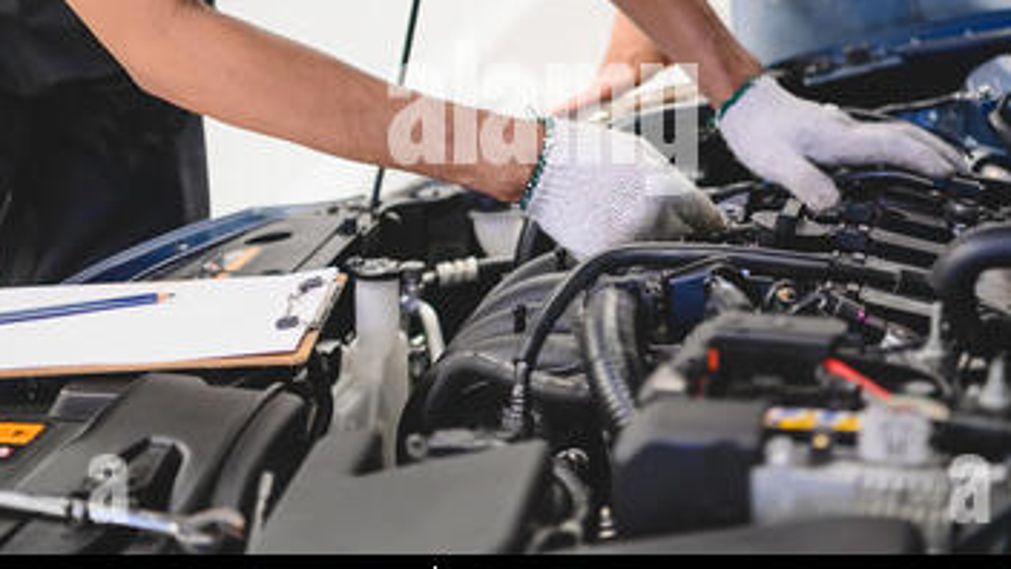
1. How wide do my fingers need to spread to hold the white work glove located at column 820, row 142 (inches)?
3.2 in
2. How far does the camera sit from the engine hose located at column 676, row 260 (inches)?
62.6 in
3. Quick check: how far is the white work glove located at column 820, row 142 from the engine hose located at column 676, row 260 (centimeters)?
27.3 cm
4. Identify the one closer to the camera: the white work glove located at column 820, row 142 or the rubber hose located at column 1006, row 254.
The rubber hose
